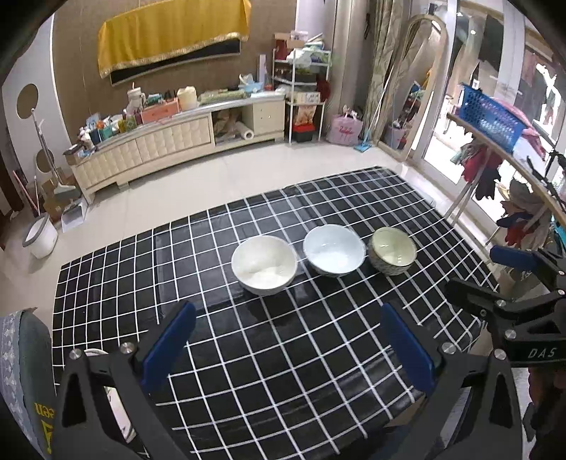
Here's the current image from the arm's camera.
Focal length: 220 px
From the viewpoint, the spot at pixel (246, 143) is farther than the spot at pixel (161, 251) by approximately 1175 mm.
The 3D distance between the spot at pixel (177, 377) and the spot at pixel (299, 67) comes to 1809 mm.
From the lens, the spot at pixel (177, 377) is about 273 mm away.
